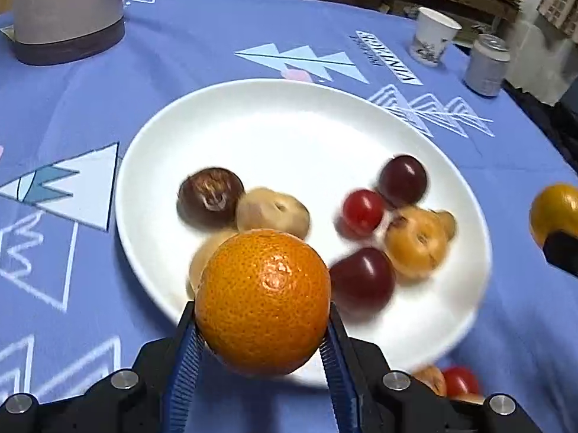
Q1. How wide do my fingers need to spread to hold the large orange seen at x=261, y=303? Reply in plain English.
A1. The large orange seen at x=261, y=303 measures 38 mm across.

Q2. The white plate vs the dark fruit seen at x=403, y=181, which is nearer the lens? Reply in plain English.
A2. Comparing how far the white plate and the dark fruit seen at x=403, y=181 are from the camera, the nearer is the dark fruit.

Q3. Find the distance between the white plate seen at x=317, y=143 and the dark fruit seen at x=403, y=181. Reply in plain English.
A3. The distance of the white plate seen at x=317, y=143 from the dark fruit seen at x=403, y=181 is about 87 mm.

